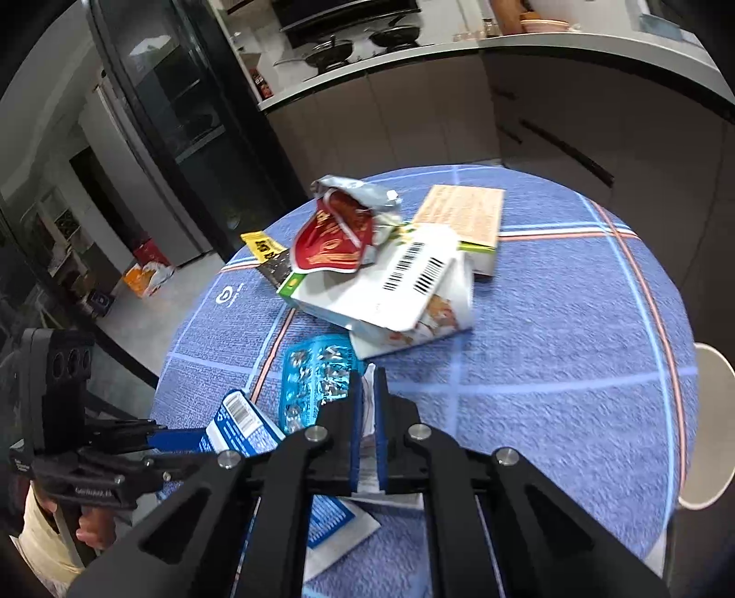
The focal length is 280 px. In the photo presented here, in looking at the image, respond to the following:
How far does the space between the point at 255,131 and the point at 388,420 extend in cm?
171.6

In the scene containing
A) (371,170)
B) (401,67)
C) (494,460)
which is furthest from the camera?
(371,170)

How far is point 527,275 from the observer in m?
0.20

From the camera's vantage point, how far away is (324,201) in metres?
0.19

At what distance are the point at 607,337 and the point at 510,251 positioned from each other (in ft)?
0.38

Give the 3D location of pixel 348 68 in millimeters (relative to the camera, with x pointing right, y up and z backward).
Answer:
(-108, 1232, -1079)

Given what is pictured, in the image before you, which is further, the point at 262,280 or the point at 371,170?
the point at 371,170

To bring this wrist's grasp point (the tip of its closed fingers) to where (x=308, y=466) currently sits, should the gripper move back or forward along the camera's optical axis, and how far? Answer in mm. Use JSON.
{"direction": "back", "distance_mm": 62}

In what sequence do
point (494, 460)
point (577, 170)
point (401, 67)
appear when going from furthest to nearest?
point (401, 67), point (577, 170), point (494, 460)

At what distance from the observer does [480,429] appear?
0.15m

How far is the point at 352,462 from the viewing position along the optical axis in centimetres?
7.1

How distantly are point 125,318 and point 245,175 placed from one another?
1.99m

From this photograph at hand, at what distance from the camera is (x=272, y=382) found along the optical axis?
22.0cm

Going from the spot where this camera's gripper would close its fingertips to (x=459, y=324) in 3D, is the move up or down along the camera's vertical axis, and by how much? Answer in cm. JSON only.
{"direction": "up", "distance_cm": 2.5}

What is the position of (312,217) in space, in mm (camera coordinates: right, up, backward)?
(-42, 65, -199)

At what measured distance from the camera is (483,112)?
1210 mm

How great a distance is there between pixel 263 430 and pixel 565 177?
1.12m

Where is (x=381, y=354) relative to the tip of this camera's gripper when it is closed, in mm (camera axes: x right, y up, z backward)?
(8, 1, -75)

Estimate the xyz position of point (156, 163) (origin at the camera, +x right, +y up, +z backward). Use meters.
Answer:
(-0.826, 0.557, -0.762)

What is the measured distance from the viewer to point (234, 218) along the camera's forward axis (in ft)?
3.87

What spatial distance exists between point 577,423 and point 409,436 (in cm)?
12.3

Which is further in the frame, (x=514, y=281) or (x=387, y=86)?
(x=387, y=86)

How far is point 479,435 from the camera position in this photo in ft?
0.47

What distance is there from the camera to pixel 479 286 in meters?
0.21

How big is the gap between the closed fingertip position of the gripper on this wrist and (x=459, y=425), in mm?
67

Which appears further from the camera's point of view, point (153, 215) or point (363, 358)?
point (153, 215)

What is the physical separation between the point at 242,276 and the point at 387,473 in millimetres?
344
